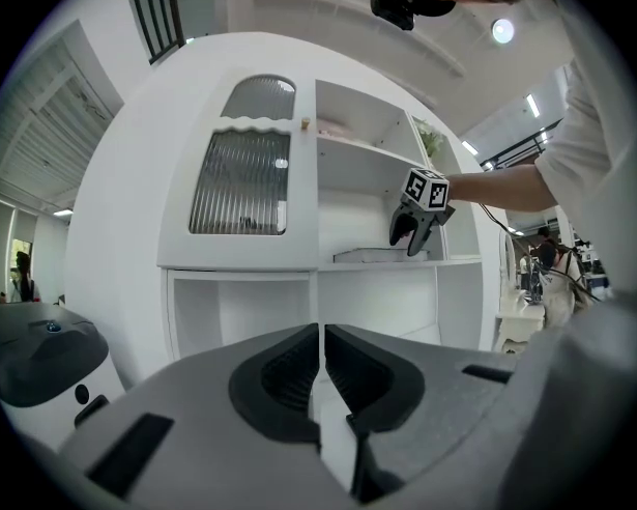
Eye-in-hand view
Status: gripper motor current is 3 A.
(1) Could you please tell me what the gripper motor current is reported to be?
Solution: The gripper motor current is reported as 3 A.
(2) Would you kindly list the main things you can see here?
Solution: Cabinet, shelves, glass door, grippers, marker cube, arm, ceiling lights, people, green plant.
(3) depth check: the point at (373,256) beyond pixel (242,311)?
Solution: no
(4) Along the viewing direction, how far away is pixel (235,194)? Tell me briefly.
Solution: Looks like 260 millimetres.
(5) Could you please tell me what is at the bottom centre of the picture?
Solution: A pair of black gripper jaws.
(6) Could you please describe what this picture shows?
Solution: A wide-angle view from a gripper shows a white cabinet with open shelves and a ribbed glass door, while a person's arm reaches in with another gripper device.
